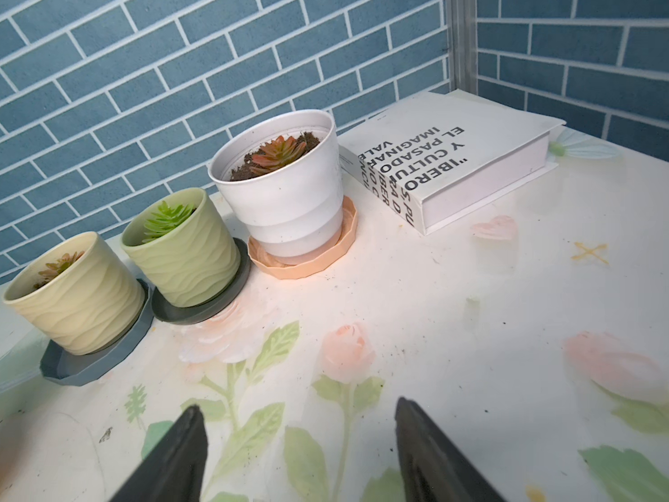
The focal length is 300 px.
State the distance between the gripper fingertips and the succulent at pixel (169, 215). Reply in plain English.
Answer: approx 29.1 centimetres
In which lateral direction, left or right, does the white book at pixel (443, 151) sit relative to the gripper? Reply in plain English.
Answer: I'd say right.
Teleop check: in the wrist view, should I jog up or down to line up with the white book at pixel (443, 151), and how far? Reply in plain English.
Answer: 2.1 centimetres up.
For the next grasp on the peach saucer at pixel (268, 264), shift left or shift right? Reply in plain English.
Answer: Left, judging by the image.
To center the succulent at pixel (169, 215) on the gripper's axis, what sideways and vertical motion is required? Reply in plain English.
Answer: Shift 14.0 centimetres left and 3.9 centimetres down.
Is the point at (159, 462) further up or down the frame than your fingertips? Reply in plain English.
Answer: In the frame, the point at (159, 462) appears further down.
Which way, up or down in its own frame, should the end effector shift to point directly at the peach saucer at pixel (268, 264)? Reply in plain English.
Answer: It's down.
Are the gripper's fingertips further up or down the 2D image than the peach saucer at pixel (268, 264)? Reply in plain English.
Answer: In the 2D image, the gripper's fingertips appear further down.
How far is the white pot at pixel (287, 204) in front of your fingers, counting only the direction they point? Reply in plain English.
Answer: Roughly 20.0 centimetres ahead of the tips.
